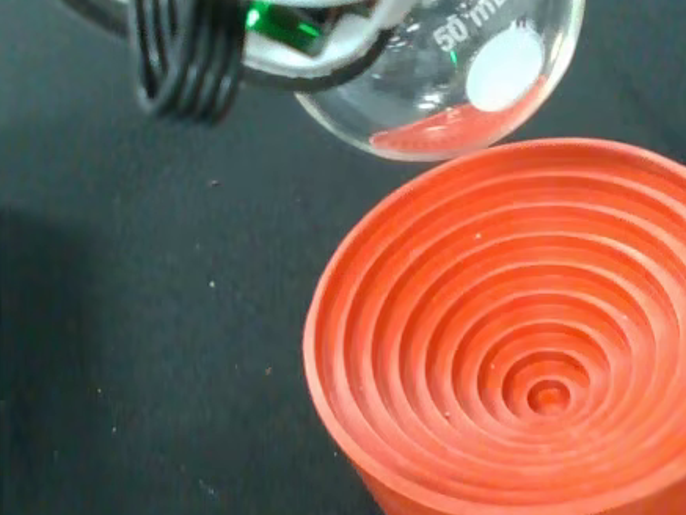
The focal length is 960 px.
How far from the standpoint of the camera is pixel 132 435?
0.273 metres

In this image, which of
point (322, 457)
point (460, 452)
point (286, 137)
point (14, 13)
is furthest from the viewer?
point (14, 13)

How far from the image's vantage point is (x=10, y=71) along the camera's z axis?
1.356 feet

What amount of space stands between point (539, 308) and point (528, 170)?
32 millimetres

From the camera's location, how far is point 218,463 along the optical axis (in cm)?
26.0

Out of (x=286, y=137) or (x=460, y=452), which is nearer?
(x=460, y=452)

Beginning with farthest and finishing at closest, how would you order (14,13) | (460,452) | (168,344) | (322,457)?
(14,13) > (168,344) > (322,457) > (460,452)

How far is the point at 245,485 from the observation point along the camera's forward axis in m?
0.254

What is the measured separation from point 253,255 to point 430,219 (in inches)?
3.70

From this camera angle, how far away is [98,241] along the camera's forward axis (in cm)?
32.9

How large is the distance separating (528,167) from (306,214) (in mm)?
103

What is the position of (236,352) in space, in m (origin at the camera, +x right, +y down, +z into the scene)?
(-0.032, 0.028, 0.282)

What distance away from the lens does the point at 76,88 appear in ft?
1.287

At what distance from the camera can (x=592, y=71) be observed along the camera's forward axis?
30.8cm

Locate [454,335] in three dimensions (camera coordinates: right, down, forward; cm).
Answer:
(2.6, 1.8, 22.1)

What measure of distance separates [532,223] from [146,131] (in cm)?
18.6

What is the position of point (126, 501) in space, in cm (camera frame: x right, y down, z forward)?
(-5.9, 6.7, 26.1)

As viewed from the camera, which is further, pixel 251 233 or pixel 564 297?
pixel 251 233

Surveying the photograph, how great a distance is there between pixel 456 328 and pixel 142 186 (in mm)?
160

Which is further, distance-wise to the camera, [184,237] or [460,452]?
[184,237]

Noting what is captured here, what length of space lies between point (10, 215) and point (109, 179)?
1.53 inches

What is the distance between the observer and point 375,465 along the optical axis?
194 mm

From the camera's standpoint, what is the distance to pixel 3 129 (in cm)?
38.5
